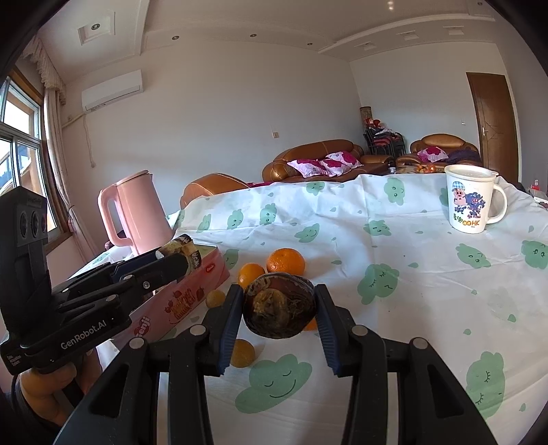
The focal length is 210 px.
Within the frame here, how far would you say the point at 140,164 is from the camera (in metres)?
1.980

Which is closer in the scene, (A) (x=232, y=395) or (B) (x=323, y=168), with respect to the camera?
(A) (x=232, y=395)

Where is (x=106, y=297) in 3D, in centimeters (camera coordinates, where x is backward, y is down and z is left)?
(-8.9, 3.6, 10.0)

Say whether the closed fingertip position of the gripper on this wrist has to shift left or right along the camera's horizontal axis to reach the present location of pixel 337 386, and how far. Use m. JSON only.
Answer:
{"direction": "right", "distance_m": 0.044}

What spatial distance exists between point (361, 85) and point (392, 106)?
2.989 feet

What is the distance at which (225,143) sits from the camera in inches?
99.25

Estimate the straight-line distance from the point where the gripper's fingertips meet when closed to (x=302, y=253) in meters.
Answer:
0.191

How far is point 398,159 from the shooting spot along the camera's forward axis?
290.3 centimetres

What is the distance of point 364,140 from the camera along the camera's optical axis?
397.2 centimetres

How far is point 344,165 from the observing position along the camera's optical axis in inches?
109.99

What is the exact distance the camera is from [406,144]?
3.414 meters

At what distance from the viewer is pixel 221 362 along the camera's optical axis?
0.066 metres

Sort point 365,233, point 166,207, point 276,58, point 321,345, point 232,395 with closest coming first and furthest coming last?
1. point 232,395
2. point 321,345
3. point 365,233
4. point 166,207
5. point 276,58

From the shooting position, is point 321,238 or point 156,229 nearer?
point 321,238

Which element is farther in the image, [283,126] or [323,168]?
[283,126]

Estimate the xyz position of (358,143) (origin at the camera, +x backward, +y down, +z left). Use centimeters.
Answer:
(-389.0, -195.1, -171.5)

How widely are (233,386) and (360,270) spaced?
188 mm

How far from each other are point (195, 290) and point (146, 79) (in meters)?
2.926

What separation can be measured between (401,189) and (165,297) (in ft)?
1.457

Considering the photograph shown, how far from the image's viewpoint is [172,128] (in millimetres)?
2093

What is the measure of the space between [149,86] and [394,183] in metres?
2.882

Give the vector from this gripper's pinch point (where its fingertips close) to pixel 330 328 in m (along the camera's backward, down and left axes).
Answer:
(0.048, 0.002, -0.022)

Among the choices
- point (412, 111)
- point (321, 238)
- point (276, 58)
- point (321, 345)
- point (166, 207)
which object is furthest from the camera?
point (412, 111)

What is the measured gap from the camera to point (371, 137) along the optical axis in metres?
3.598

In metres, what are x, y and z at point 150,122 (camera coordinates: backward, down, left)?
(-1.918, -1.367, 1.509)

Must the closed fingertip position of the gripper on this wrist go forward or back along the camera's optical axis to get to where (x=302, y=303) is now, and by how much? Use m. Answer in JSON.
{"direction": "back", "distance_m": 0.028}

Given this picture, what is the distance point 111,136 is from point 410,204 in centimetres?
278.6
